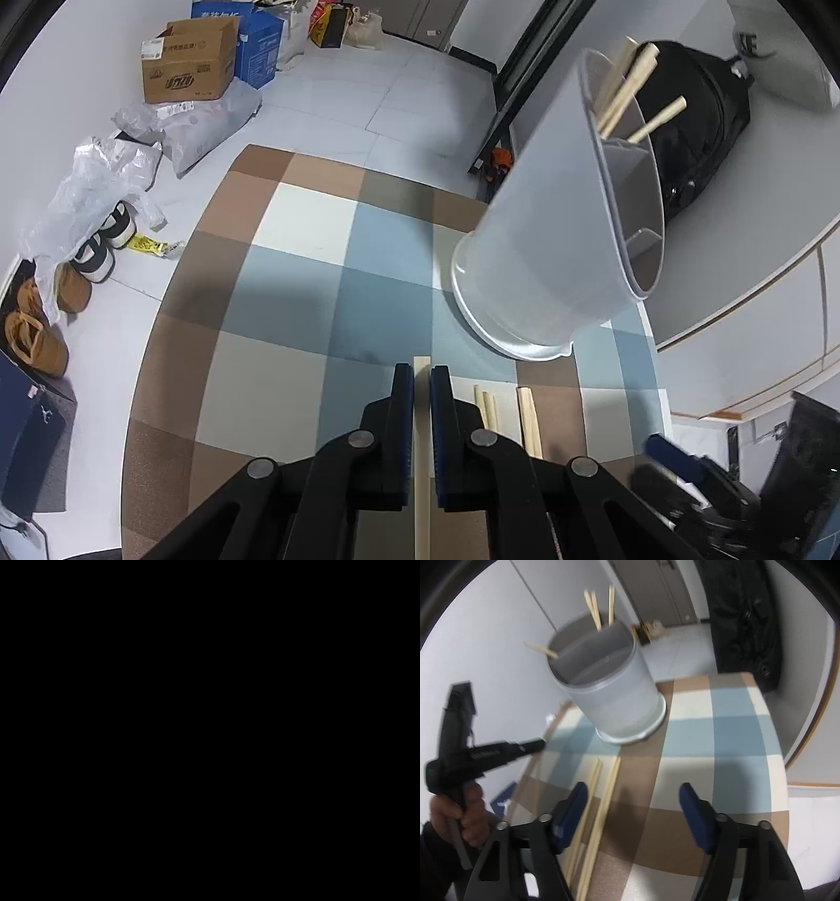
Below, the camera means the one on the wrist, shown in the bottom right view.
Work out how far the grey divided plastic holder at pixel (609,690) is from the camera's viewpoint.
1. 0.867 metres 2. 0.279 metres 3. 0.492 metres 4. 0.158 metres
4
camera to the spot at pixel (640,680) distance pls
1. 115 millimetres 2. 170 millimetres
2
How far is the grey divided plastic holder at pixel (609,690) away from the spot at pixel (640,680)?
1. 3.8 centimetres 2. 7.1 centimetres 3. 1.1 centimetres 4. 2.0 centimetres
1
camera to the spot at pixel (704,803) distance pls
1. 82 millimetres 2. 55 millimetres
1
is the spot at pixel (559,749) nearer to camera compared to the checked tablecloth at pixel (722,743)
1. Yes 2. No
2
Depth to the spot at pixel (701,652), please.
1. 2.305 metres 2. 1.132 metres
2
